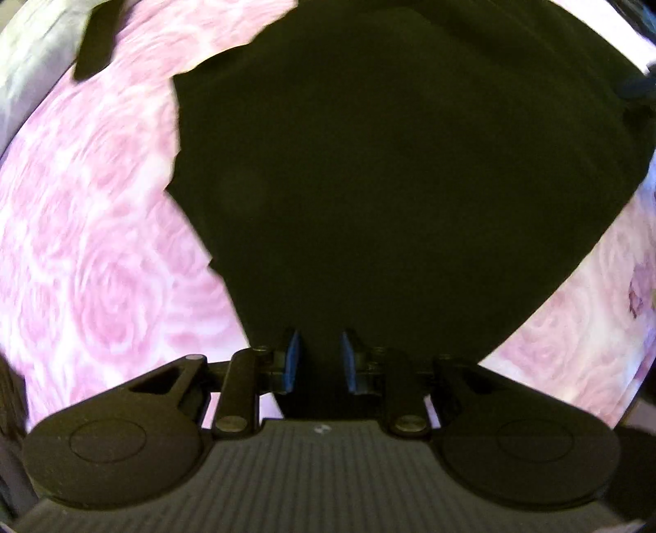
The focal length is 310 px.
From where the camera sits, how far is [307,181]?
181 mm

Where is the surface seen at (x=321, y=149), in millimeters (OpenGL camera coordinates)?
(-2, 76, -181)

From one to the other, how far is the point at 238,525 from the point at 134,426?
0.120ft

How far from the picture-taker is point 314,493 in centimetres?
4.3

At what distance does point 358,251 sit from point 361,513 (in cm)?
14.5

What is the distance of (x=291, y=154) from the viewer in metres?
0.18

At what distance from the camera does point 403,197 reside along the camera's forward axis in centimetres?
17.2

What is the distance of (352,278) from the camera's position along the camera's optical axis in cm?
17.2

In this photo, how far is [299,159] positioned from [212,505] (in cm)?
18.2

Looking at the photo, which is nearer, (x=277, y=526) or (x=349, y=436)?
(x=277, y=526)

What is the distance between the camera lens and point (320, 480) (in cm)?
4.6

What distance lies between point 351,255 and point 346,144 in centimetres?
7.0

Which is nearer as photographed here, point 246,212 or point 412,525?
point 412,525

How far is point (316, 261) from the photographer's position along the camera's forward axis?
175 millimetres

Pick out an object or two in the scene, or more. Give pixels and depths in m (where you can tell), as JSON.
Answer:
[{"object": "black garment", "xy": [390, 172], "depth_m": 0.174}, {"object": "pink rose-patterned bedspread", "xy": [90, 229]}]

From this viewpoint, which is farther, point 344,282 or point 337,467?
point 344,282

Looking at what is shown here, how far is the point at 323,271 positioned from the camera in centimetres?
17.4

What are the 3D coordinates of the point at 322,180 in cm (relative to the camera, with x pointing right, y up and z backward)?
(-0.1, 5.5, -18.0)
